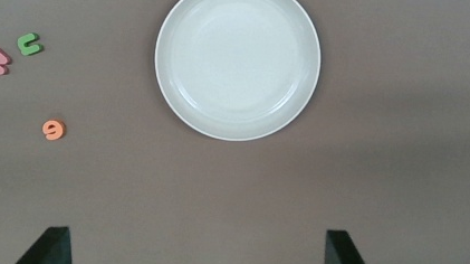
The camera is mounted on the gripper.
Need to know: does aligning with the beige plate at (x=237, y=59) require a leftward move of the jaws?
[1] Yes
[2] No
2

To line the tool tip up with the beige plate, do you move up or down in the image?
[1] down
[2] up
2

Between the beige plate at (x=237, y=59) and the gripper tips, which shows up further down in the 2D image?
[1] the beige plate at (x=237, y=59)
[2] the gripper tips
2

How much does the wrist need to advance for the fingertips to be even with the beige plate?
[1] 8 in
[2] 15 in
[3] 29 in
2

